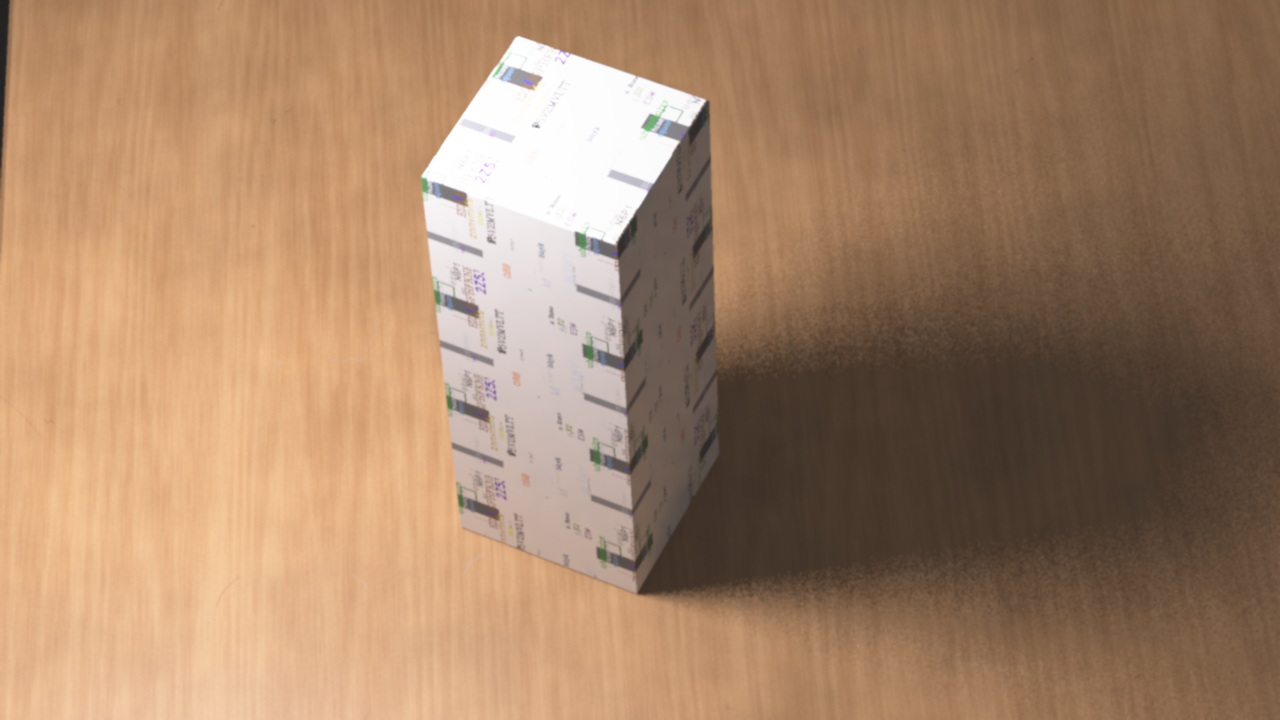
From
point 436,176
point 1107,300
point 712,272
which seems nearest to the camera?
point 436,176

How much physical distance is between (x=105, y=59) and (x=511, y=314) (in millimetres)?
330

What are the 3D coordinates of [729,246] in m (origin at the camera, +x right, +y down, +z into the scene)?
(0.034, -0.043, 1.494)

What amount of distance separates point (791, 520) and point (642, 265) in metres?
0.172

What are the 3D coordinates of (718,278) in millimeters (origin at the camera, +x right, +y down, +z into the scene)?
(30, -31, 1484)

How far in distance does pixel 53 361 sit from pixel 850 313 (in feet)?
0.976

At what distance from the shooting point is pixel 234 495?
4.686 ft

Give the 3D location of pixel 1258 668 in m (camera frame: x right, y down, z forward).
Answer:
(0.214, 0.107, 1.368)

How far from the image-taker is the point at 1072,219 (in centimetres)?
149.7

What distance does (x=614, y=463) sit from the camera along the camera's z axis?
4.393 ft

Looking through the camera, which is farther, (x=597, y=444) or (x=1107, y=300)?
(x=1107, y=300)

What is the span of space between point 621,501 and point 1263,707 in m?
0.232

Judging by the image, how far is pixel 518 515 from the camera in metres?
1.392

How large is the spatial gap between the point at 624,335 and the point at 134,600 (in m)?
0.230

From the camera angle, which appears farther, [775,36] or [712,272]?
[775,36]

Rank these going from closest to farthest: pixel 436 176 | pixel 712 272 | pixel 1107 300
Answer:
1. pixel 436 176
2. pixel 712 272
3. pixel 1107 300

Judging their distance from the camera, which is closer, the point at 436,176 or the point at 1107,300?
the point at 436,176

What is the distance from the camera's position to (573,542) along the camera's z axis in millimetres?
1388

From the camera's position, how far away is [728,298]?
58.20 inches

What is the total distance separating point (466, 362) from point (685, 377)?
0.260ft

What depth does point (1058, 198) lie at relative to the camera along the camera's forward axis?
4.934ft

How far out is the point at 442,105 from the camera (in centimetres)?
154.4

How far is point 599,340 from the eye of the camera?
1289mm
